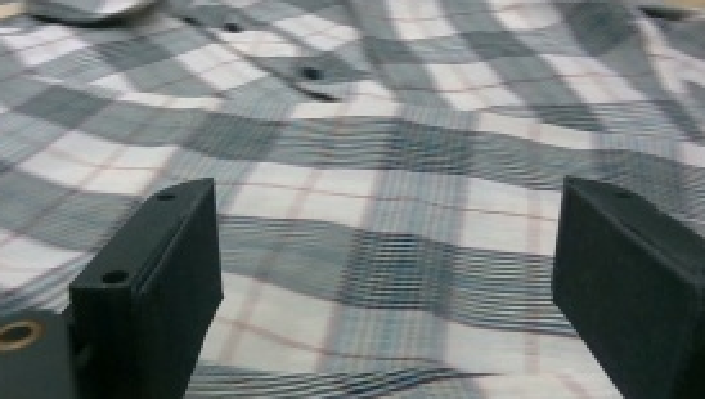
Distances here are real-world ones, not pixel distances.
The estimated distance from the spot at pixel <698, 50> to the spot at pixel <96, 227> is 15 in.
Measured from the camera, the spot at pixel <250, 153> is 10 in away.
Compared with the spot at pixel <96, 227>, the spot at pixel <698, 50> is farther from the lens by 6 in.
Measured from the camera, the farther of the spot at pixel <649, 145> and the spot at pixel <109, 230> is the spot at pixel <649, 145>.
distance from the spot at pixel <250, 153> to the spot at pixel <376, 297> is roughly 4 in
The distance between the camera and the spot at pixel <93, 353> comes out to 3 in.
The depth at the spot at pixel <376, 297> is 8 in.
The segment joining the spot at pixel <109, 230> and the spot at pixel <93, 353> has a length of 7 in.
